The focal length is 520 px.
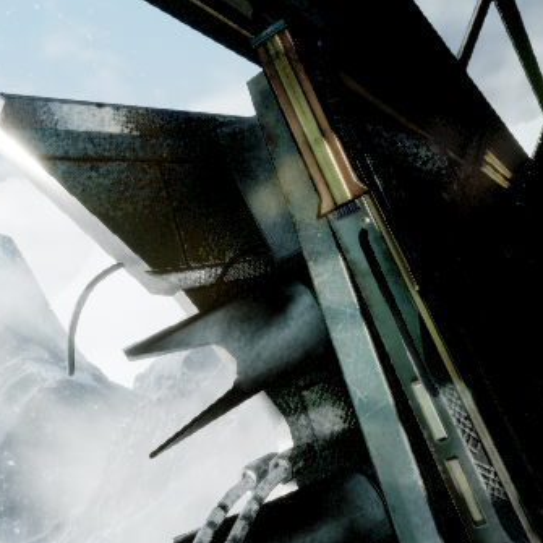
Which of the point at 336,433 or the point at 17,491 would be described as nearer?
the point at 336,433

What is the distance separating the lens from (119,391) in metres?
57.8

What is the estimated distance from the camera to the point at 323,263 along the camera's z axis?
1.79 meters

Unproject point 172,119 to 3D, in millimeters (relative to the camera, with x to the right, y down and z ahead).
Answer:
(-382, -611, 2093)

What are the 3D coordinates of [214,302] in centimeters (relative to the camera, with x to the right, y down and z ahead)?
(-17, 9, 179)

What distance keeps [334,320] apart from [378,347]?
180mm

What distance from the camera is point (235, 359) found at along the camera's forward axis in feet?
6.35

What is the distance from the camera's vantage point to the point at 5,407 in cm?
5119

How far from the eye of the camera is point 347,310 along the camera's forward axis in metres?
1.73

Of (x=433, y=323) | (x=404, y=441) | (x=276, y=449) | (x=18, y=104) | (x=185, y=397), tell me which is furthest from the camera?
(x=185, y=397)

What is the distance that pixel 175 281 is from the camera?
1939 millimetres

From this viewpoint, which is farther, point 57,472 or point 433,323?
point 57,472

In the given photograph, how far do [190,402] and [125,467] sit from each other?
3305 mm

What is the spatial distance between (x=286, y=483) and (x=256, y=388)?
334mm

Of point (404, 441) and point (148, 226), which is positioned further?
point (148, 226)

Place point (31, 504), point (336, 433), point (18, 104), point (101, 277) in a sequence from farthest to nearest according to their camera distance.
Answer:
1. point (31, 504)
2. point (336, 433)
3. point (101, 277)
4. point (18, 104)

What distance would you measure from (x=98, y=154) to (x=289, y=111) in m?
0.79

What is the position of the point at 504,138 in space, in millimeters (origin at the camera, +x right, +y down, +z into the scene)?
(2305, -1294, 4687)

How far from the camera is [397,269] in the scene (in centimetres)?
152

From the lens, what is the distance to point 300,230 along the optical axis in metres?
1.85

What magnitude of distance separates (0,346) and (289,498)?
6451 centimetres

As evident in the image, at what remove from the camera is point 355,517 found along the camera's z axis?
1.87 m

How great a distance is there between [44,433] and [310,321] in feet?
157
